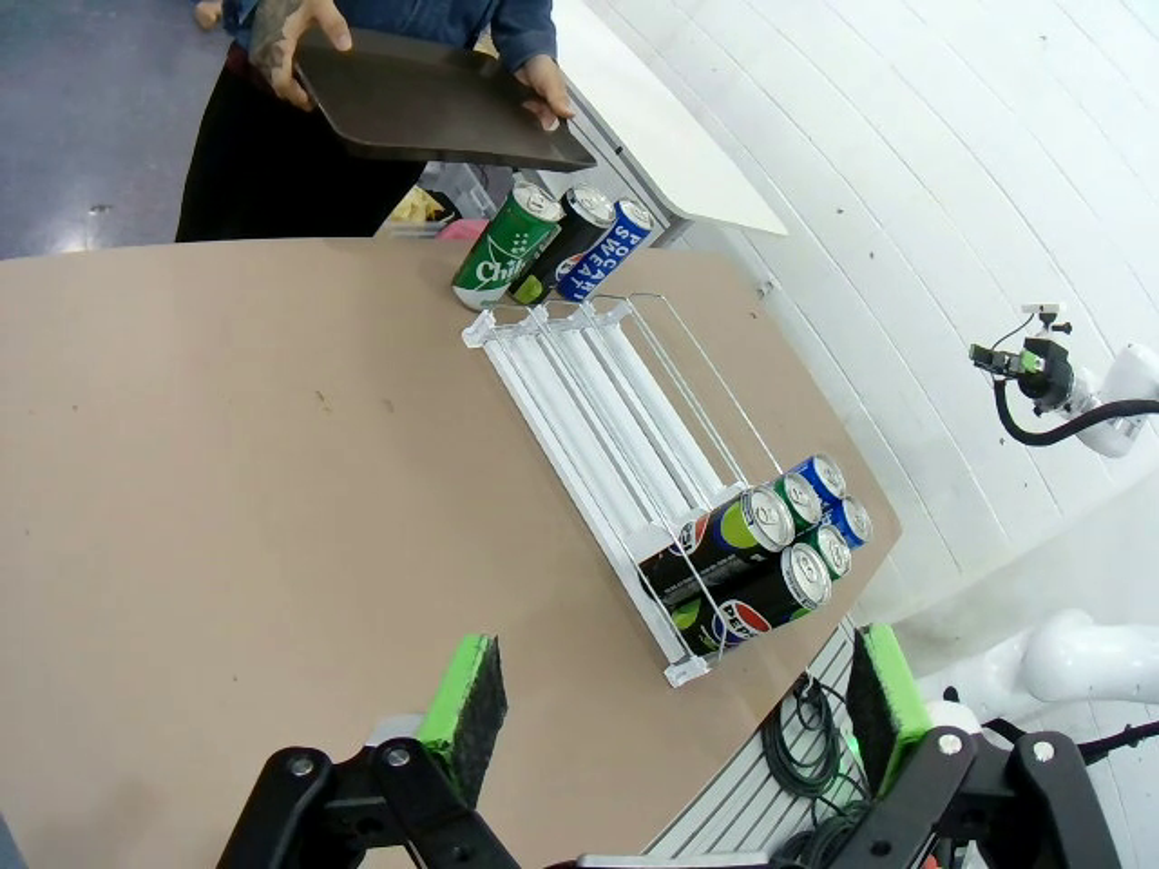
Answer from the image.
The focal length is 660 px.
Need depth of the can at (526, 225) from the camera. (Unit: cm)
56.1 centimetres

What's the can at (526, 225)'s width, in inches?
1.9 inches

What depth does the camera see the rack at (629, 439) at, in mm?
673 millimetres

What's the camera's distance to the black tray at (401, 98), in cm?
67.0 centimetres

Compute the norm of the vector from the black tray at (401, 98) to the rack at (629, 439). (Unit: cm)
47.0 centimetres

